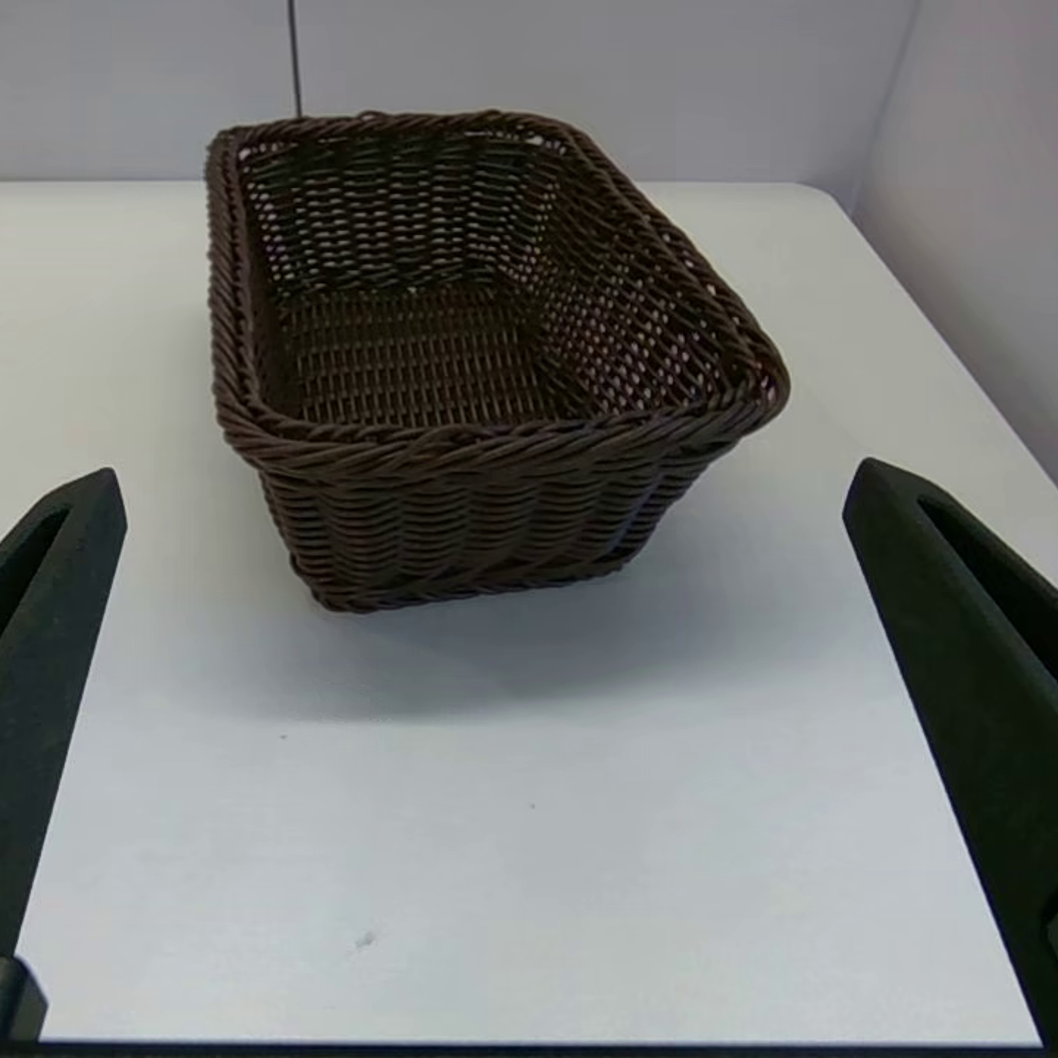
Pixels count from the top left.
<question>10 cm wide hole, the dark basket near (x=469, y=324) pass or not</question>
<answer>No.</answer>
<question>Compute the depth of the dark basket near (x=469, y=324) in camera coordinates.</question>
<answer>51.2 cm.</answer>
